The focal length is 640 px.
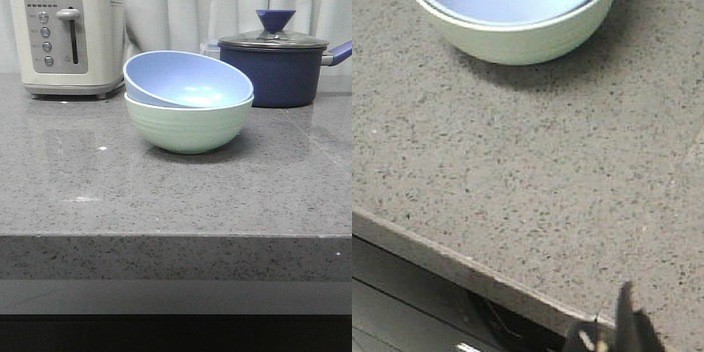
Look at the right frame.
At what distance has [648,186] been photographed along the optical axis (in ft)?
1.173

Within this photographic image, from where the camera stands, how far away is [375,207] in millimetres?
370

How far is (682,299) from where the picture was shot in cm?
31.6

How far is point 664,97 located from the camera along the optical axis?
0.394 metres

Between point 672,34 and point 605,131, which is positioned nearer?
point 605,131

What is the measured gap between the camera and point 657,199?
0.352 m

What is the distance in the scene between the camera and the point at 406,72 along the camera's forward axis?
430 mm

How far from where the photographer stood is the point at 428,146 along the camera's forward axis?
391mm

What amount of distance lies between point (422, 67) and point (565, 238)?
0.161 metres

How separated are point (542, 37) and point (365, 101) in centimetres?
12.4

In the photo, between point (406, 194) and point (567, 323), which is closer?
point (567, 323)

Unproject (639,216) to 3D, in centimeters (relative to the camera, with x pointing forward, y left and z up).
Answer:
(34.7, -6.1, -2.2)

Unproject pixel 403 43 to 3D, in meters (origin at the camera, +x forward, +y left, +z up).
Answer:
(0.446, 0.082, 0.088)

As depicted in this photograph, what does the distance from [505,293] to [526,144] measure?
0.091m

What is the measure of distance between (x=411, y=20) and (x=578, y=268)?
0.226 m

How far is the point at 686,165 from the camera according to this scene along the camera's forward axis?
0.363 metres

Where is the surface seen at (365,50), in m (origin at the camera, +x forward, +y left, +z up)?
(0.445, 0.106, 0.083)

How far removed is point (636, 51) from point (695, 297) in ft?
0.579

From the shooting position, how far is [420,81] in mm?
424

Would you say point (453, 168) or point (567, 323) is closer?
point (567, 323)

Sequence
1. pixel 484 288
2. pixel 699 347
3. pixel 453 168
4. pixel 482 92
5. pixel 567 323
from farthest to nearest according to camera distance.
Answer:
pixel 482 92, pixel 453 168, pixel 484 288, pixel 567 323, pixel 699 347

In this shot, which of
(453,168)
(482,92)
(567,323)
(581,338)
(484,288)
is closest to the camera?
(581,338)

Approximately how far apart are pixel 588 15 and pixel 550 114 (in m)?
0.064
